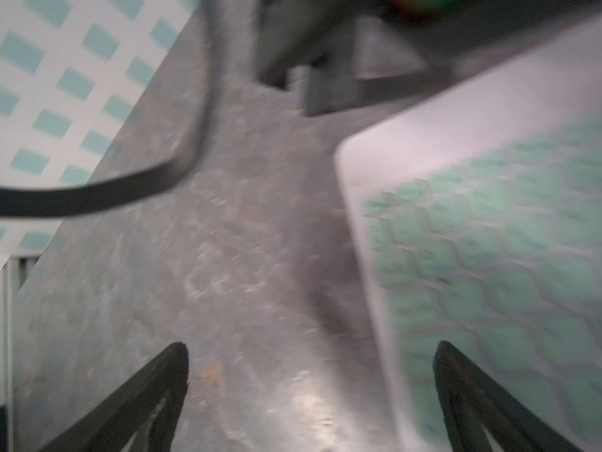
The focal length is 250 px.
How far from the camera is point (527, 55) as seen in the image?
0.368 feet

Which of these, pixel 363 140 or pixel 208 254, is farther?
pixel 208 254

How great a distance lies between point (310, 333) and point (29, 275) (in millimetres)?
426

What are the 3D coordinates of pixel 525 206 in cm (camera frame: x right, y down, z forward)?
(9.4, -0.8, 10.2)

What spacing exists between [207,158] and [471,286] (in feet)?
0.668

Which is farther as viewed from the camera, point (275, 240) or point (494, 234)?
point (275, 240)

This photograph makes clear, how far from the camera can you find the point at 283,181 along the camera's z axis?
0.170 meters

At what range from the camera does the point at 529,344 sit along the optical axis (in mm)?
93

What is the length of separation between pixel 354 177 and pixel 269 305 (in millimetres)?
87

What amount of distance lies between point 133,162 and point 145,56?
170 mm

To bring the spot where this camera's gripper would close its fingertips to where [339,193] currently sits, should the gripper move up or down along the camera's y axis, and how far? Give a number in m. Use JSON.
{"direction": "up", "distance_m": 0.066}

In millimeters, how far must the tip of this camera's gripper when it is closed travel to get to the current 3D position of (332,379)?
40

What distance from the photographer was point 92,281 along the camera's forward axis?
265mm

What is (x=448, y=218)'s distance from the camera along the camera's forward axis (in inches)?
4.53

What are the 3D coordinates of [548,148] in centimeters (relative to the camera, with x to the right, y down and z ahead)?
(10.4, -3.1, 10.2)

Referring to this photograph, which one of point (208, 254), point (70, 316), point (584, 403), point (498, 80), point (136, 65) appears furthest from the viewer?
point (136, 65)

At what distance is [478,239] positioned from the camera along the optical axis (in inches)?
4.24

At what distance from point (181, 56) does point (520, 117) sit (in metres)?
0.320

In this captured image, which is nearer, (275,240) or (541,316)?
(541,316)

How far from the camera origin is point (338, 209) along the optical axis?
14.5 centimetres

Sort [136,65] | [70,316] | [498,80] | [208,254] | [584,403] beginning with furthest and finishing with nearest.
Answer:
[136,65] > [70,316] > [208,254] > [498,80] > [584,403]

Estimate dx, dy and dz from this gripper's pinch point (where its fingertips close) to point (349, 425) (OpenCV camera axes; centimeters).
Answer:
(1.8, 3.8, 2.2)

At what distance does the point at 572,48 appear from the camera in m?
0.103

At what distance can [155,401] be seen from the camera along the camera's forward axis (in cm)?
8.2

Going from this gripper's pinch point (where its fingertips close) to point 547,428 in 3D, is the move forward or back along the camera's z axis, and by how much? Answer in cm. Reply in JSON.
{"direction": "back", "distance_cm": 3.9}

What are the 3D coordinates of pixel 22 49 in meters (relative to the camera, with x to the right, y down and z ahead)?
(-0.319, -0.188, 0.296)

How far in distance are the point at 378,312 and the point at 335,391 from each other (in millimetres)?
41
